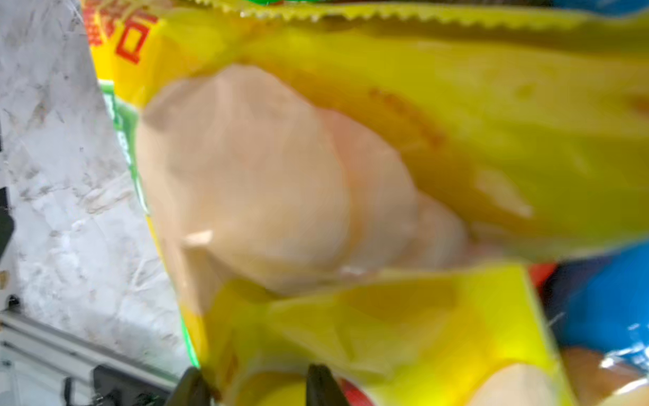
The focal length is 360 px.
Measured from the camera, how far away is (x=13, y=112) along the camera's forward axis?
371mm

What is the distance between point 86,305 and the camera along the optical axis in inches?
15.15

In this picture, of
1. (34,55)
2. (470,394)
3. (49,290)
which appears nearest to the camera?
(470,394)

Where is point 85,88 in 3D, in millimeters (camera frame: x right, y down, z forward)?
(-249, -111, 326)

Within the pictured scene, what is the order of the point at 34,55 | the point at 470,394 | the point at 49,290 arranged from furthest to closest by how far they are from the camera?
the point at 49,290
the point at 34,55
the point at 470,394

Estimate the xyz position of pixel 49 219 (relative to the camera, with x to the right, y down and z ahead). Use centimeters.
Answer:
(-33.4, 2.0, 38.0)

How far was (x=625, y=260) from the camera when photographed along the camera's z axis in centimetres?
15.6

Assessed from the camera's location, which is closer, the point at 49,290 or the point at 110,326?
the point at 110,326

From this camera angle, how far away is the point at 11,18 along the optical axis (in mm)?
343

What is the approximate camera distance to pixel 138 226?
1.100ft

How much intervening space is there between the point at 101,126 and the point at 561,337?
384mm

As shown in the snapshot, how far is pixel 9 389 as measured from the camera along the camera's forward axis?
47.3cm

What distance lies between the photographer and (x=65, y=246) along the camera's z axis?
1.241 ft

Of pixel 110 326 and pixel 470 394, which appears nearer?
pixel 470 394

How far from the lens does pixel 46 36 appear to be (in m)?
0.331

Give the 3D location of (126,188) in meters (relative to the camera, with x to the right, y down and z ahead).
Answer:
(-0.203, -0.013, 0.332)

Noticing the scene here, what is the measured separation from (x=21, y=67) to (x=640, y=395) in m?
0.550

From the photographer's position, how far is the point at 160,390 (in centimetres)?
36.1

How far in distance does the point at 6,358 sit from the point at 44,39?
0.439 metres

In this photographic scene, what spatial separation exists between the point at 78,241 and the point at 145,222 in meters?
0.114

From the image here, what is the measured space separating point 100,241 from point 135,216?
0.064 meters
